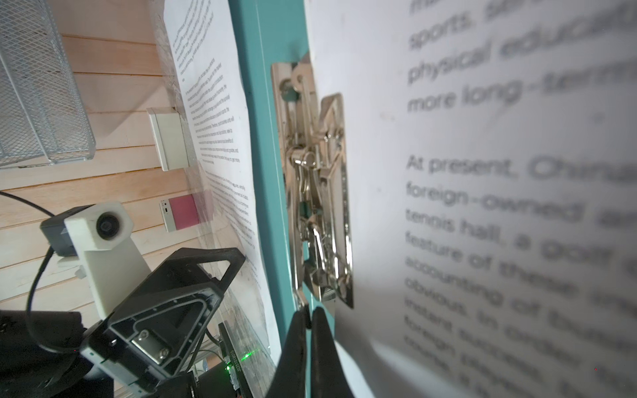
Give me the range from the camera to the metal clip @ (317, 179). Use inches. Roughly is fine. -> 3 in.
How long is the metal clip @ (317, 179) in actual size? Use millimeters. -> 78 mm.
